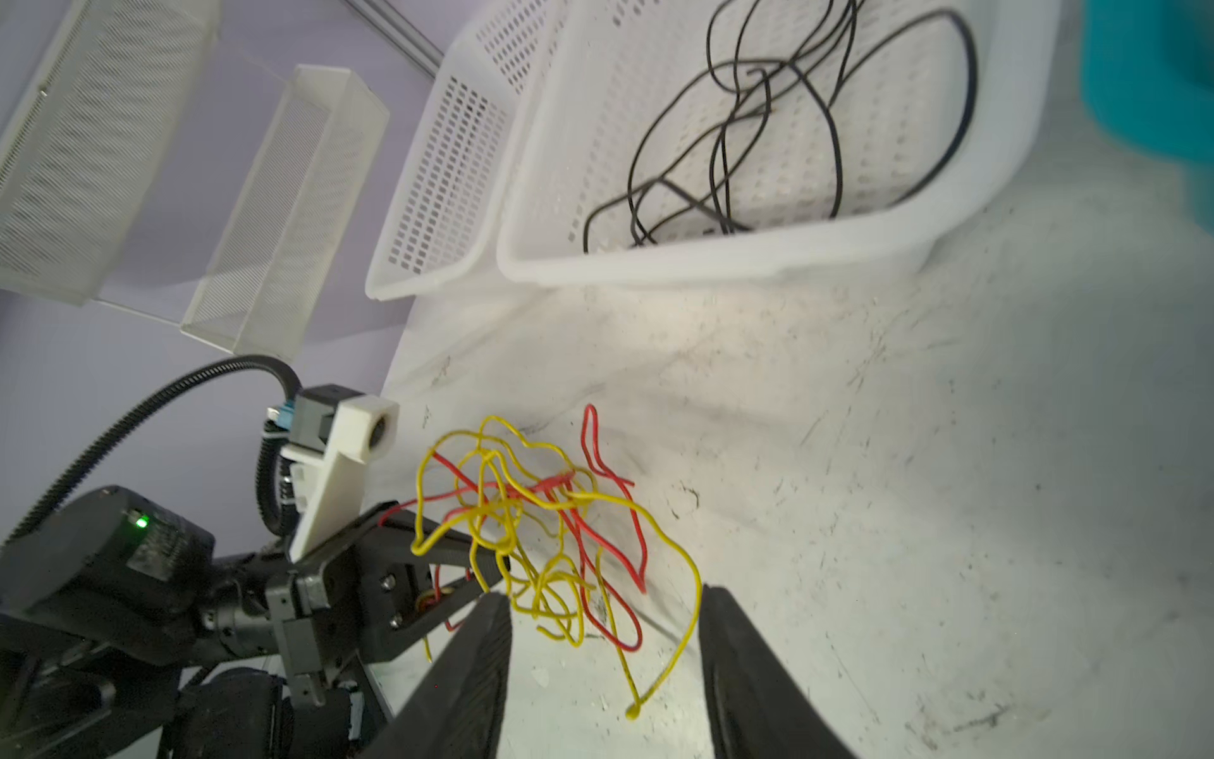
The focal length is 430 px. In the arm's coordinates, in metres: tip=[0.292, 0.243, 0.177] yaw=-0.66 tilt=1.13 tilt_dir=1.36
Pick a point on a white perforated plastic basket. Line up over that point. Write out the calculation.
White perforated plastic basket: at (630, 54)
Where the gripper would land: (821, 607)
Offset right in the image ≈ -0.036 m
Offset up in the image ≈ 0.367 m
Image right, in the arm's axes = (cos(yaw), sin(yaw)) = (cos(-0.66), sin(-0.66)) = (0.790, -0.613)
Image up, in the arm's axes = (-sin(yaw), cos(yaw)) = (0.613, 0.790)
Move = offset right × image right + offset up × image up = -0.036 × (0.790, -0.613) + 0.367 × (0.613, 0.790) = (0.197, 0.312) m
Goal = tip + move = (0.292, 0.243) + (0.197, 0.312) = (0.489, 0.555) m
Length of the move = √(0.197² + 0.312²) = 0.369 m
Lined up already (within 0.02 m)? 0.369 ≥ 0.02, so no
